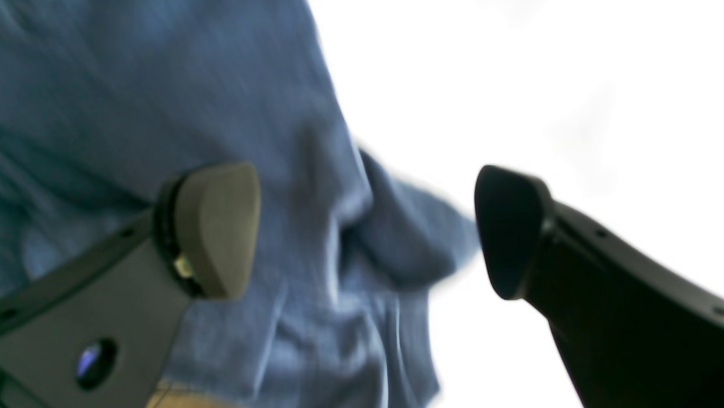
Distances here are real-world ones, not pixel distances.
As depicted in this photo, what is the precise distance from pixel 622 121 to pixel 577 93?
35 mm

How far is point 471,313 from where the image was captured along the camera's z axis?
0.219m

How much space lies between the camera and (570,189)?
0.694 feet

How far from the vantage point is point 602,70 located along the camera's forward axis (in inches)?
7.95

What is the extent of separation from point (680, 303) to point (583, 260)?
0.051 feet

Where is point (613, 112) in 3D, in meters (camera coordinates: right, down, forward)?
(0.162, -0.059, 0.204)

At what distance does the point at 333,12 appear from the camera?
0.203 meters

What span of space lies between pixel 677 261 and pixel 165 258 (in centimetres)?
29.1

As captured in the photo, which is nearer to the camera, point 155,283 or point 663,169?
point 155,283

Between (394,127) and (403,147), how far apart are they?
0.047 feet

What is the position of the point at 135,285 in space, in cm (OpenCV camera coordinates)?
(-4.3, 1.6, 6.1)

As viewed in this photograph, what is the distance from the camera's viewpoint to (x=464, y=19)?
0.666 feet

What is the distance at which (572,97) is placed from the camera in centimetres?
20.5

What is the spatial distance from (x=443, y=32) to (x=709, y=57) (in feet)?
0.553

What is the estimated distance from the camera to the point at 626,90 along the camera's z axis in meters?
0.202

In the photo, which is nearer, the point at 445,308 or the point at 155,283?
the point at 155,283

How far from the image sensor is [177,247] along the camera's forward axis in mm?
70

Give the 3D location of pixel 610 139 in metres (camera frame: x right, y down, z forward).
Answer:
(0.161, -0.042, 0.206)

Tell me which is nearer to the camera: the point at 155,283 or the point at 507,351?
the point at 155,283

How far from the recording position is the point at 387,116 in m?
0.210

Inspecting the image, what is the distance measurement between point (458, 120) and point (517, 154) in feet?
0.147
